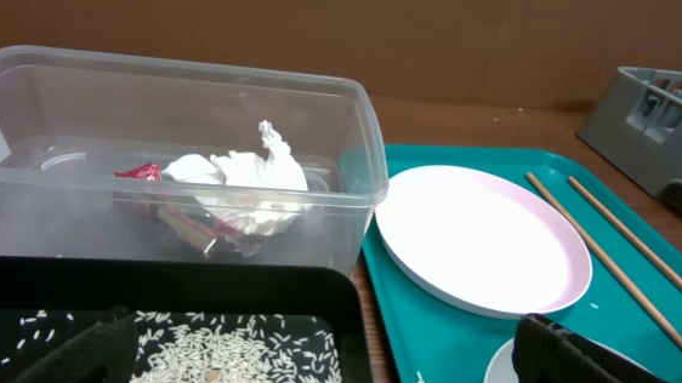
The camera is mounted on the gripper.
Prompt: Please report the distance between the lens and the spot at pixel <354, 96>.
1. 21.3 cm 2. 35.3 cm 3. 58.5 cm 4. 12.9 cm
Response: 2

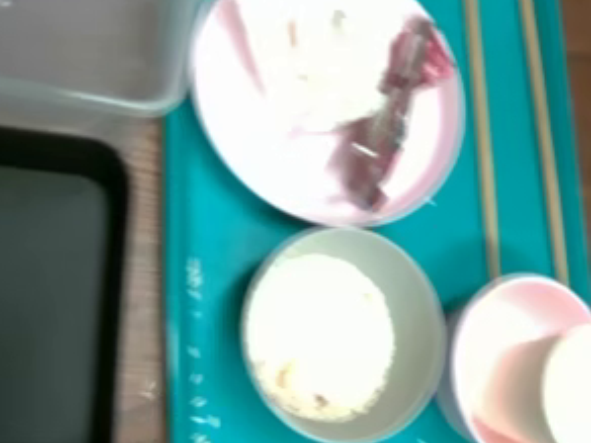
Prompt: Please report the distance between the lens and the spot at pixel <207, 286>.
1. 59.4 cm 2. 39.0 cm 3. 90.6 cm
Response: 2

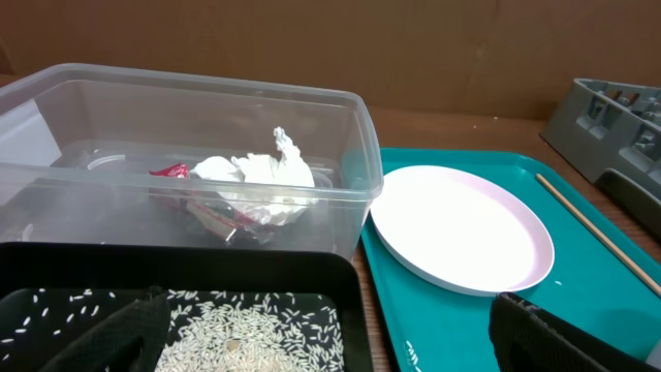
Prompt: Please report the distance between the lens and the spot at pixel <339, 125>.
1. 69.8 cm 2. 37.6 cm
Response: 2

